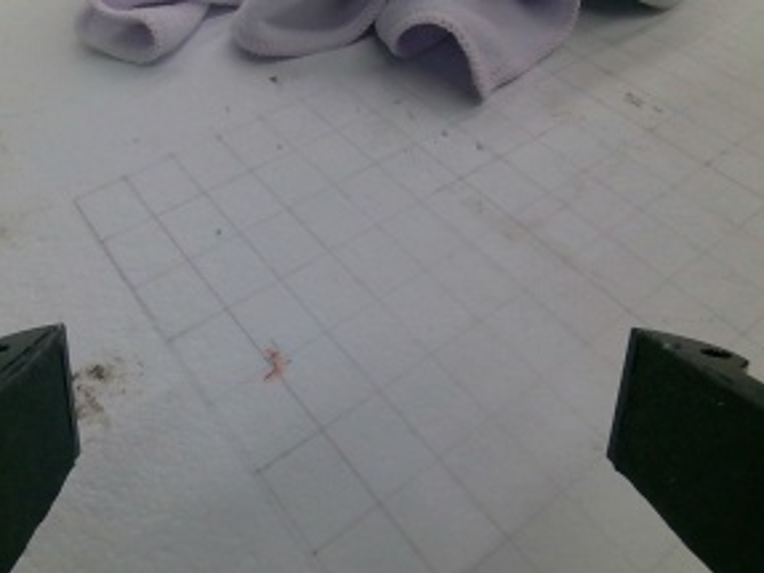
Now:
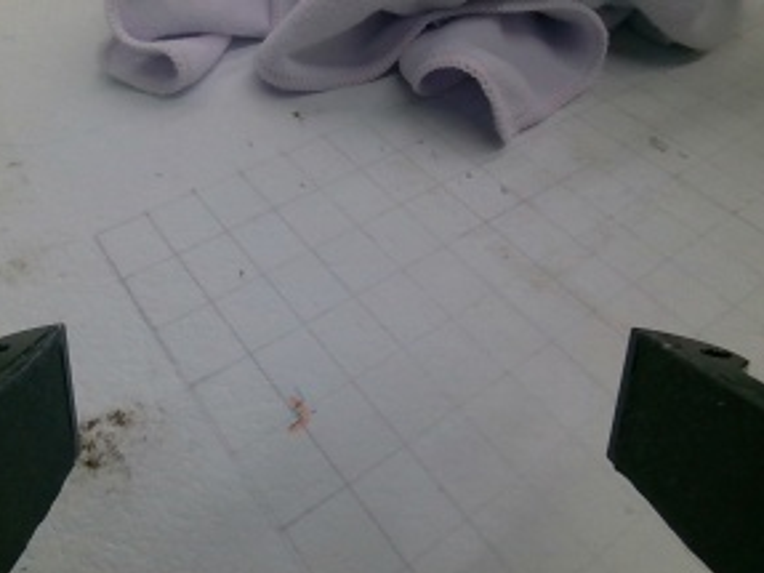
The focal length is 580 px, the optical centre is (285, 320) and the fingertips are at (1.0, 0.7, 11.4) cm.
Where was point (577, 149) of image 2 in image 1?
[552, 106]
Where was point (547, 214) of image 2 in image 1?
[521, 169]
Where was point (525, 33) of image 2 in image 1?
out of view
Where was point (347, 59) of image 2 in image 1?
[323, 22]
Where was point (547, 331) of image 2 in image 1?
[519, 280]
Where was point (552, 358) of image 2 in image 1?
[523, 305]
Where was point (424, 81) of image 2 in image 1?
[401, 40]
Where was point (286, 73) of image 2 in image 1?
[262, 38]
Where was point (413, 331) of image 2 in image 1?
[388, 283]
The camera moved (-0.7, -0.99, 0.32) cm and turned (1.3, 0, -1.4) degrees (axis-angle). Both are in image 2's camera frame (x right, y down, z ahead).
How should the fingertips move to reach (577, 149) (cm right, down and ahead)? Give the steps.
In image 1: (552, 106)
Lens distortion: small
With the camera's turn undone = (552, 106) rotated by (-1.3, 0, 1.4) degrees = (555, 127)
Parallax in x = 555 − 577 = -22 px
Pixels from centre = 555 − 285 = 270 px
Depth = (focal length × move right − pixels from centre × move ahead) ÷ parallax = (580 × (-0.7) − 270 × 0.32) ÷ (-22) = (-406 − 86.4) ÷ (-22) = -492.4 ÷ (-22) = 22.4 cm
Right of the camera = (x − centre x) × depth ÷ focal length = (577 − 285) × 22.4 ÷ 580 = 11.3 cm
Down from the camera = (y − centre y) × depth ÷ focal length = (149 − 320) × 22.4 ÷ 580 = -6.6 cm
From the fingertips = (right, down, depth) − fingertips = (11.3, -6.6, 22.4) − (1.0, 0.7, 11.4) = (10.3, -7.3, 11.0) cm
Between the fingers? no
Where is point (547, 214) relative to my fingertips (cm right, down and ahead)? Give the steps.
In image 1: (521, 169)
Lens distortion: small
With the camera's turn undone = (521, 169) rotated by (-1.3, 0, 1.4) degrees = (523, 189)
Parallax in y = 189 − 214 = -25 px
Pixels from centre = 189 − 320 = -131 px
Depth = (focal length × move down − pixels from centre × move ahead) ÷ parallax = (580 × (-0.99) − (-131) × 0.32) ÷ (-25) = (-574.2 − (-41.92)) ÷ (-25) = -532.28 ÷ (-25) = 21.3 cm
Right of the camera = (x − centre x) × depth ÷ focal length = (547 − 285) × 21.3 ÷ 580 = 9.6 cm
Down from the camera = (y − centre y) × depth ÷ focal length = (214 − 320) × 21.3 ÷ 580 = -3.9 cm
From the fingertips = (right, down, depth) − fingertips = (9.6, -3.9, 21.3) − (1.0, 0.7, 11.4) = (8.6, -4.6, 9.9) cm
Between the fingers? no
